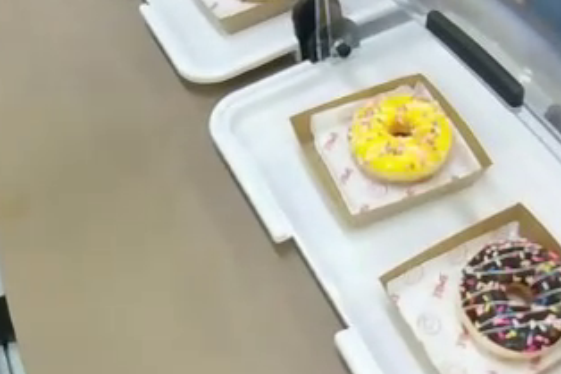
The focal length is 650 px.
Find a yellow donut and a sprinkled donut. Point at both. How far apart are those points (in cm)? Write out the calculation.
Yellow donut: pixel (399, 133), depth ≈ 57.9 cm
Sprinkled donut: pixel (517, 285), depth ≈ 43.9 cm
Gap in the image plane ≈ 14.2 cm
Depth gap = 57.9 − 43.9 = 14.0 cm
Straight-line distance = √(gap in the image plane² + depth gap²) = √(14.2² + 14.0²) = 19.9 cm
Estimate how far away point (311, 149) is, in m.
0.586
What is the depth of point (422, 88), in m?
0.581
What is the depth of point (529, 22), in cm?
40.2
